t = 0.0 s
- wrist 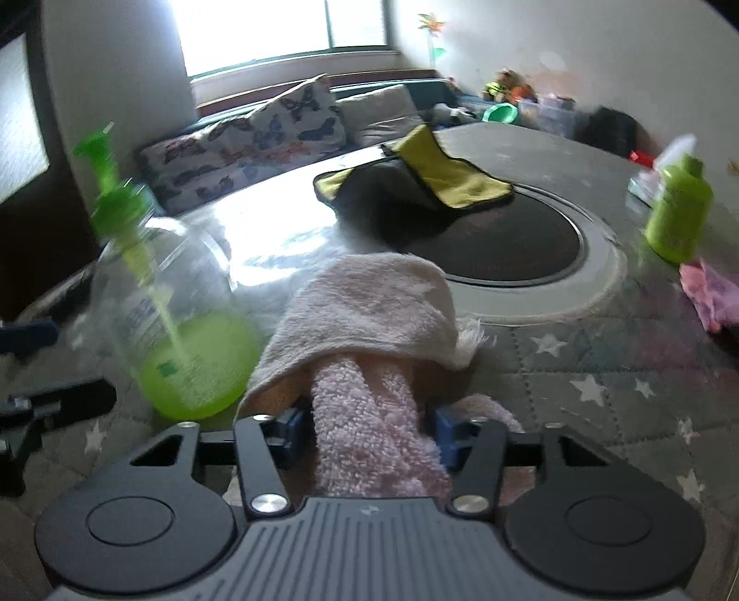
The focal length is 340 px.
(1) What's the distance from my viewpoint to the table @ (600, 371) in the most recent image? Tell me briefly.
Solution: Depth: 18.1 cm.
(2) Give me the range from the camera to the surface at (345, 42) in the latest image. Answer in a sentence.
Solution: That's 229.4 cm.
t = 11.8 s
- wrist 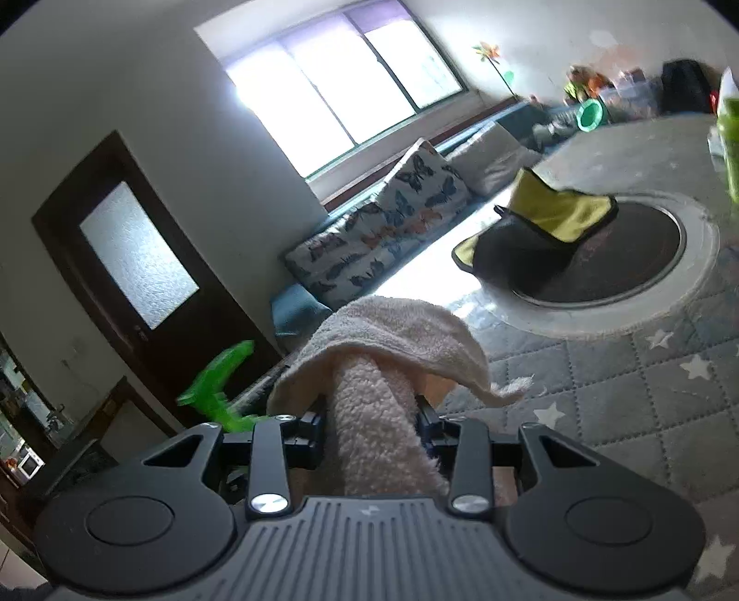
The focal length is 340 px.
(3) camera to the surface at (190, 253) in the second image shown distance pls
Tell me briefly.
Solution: 183.6 cm or so.
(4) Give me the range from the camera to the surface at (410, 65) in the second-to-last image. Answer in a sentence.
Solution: The camera is 250.7 cm from the surface at (410, 65) in the second-to-last image.
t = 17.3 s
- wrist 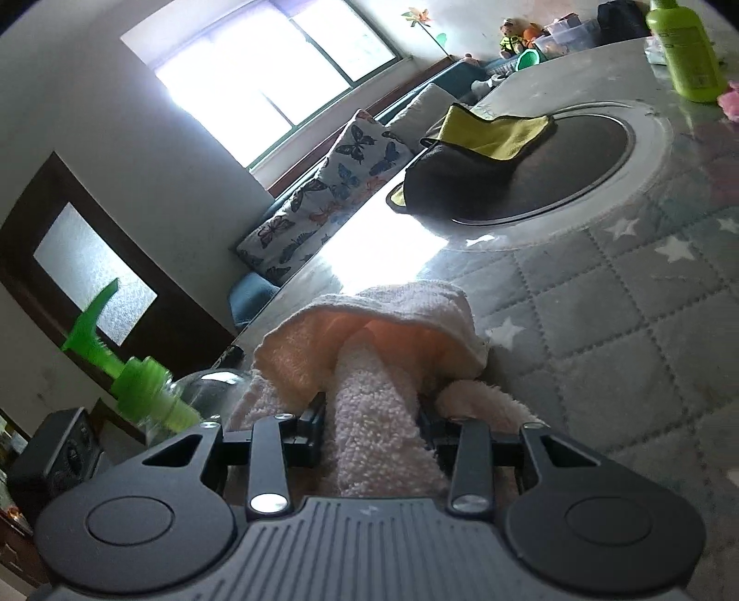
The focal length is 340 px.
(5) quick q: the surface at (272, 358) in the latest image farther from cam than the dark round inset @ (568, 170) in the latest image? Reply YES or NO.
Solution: NO.
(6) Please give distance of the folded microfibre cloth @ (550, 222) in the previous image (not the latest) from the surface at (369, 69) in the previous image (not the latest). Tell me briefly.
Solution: ~296.9 cm
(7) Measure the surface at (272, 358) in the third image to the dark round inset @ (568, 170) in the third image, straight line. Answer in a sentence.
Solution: They're about 29.4 cm apart.
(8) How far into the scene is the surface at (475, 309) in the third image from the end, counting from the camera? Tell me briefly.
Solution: Around 23.8 cm.
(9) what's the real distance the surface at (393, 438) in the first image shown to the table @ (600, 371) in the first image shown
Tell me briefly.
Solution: Roughly 16.3 cm.
